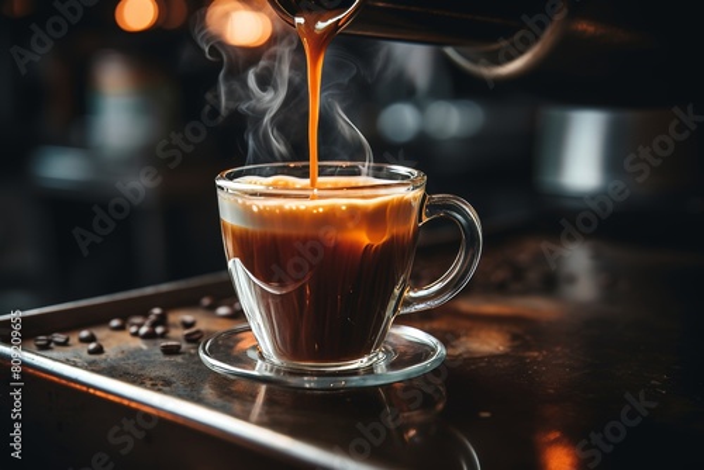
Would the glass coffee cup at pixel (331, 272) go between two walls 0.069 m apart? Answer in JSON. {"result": false}
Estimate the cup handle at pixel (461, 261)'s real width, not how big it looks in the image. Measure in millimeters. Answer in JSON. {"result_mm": 28}
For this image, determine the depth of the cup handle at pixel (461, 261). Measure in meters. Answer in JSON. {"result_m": 0.537}
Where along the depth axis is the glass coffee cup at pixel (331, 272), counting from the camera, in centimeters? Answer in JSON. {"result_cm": 50.8}
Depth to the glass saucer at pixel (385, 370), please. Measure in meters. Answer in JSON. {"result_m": 0.501}
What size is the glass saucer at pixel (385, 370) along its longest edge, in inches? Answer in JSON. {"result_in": 3.7}
